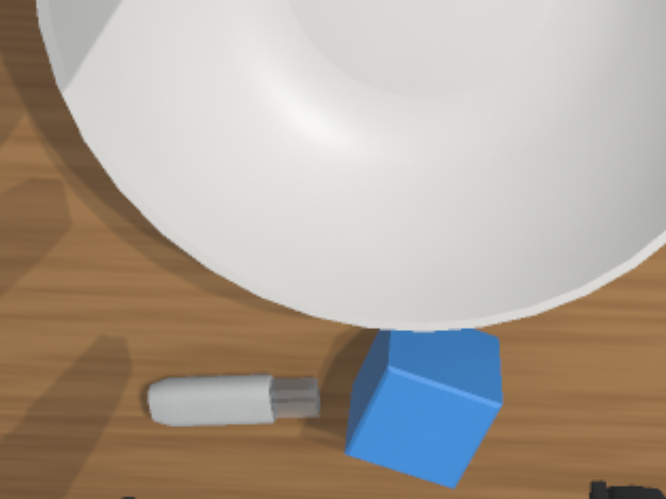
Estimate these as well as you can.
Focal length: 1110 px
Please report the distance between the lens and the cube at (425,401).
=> 13.1 inches
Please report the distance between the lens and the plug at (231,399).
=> 14.7 inches
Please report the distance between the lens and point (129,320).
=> 14.7 inches
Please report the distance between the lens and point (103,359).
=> 15.1 inches
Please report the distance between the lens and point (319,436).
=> 15.4 inches
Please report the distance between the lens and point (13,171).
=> 13.7 inches
